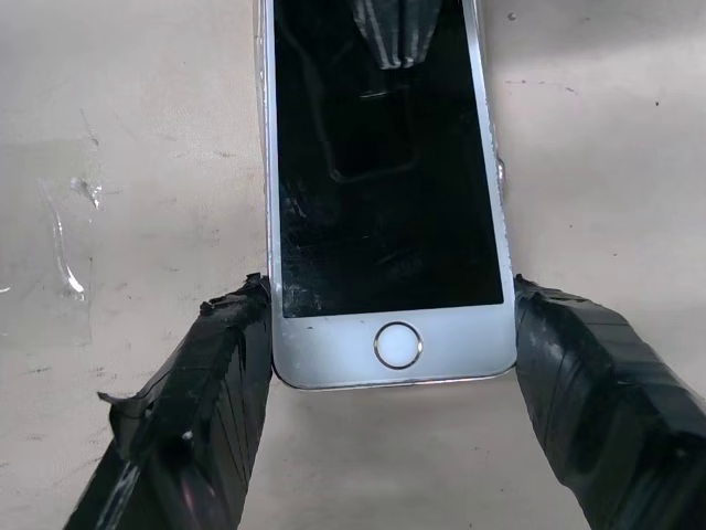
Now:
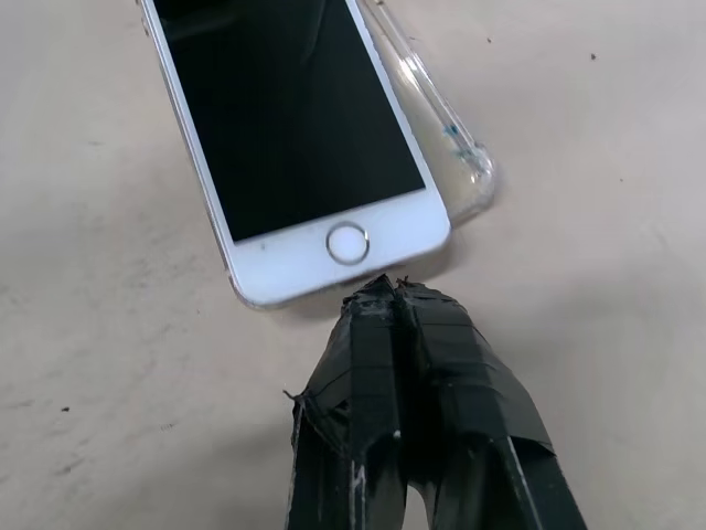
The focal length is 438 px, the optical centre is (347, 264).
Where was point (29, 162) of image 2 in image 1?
[163, 164]
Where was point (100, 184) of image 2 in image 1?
[224, 198]
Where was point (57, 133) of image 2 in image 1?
[193, 138]
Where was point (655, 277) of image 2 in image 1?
out of view
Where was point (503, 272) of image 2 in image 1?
hidden
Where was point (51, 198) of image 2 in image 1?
[177, 203]
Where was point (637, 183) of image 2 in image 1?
out of view
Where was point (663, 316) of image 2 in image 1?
out of view
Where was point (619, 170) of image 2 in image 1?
out of view
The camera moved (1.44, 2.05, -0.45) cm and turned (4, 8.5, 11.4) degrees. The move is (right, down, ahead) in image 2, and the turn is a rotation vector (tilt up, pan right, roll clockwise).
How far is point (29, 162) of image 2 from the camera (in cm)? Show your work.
In image 1: (163, 164)
Lens distortion: small
Corrected for the turn = (163, 164) rotated by (-4, -8.5, -11.4) degrees = (69, 236)
Parallax in y = 236 - 162 = 74 px
Pixels from centre = 236 - 264 = -28 px
Depth = (focal length * move down - pixels from centre * move ahead) / parallax = (438 * 2.05 - (-28) * (-0.45)) / 74 = (897.9 - 12.6) / 74 = 885.3 / 74 = 12.0 cm
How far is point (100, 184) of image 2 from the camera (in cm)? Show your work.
In image 1: (224, 198)
Lens distortion: small
Corrected for the turn = (224, 198) rotated by (-4, -8.5, -11.4) degrees = (143, 259)
Parallax in y = 259 - 184 = 75 px
Pixels from centre = 259 - 264 = -5 px
Depth = (focal length * move down - pixels from centre * move ahead) / parallax = (438 * 2.05 - (-5) * (-0.45)) / 75 = (897.9 - 2.25) / 75 = 895.65 / 75 = 11.9 cm
